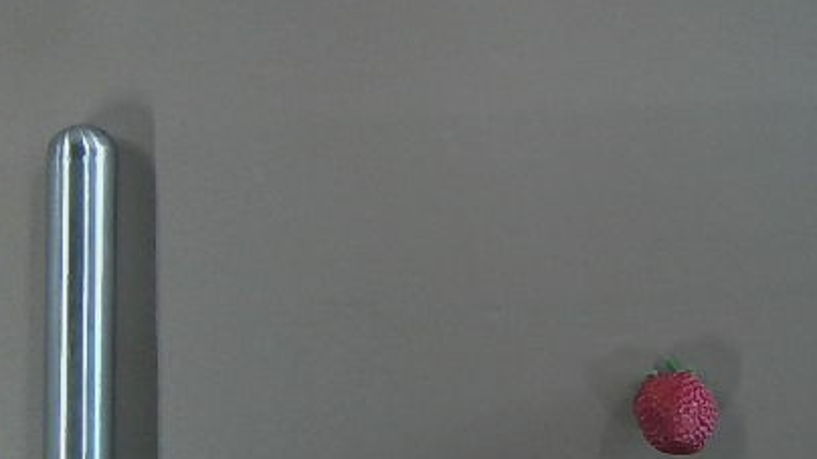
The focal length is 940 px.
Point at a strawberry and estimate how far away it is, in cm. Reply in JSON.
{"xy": [678, 413], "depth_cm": 34.1}
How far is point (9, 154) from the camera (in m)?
0.358
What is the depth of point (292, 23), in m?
0.364
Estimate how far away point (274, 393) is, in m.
0.362
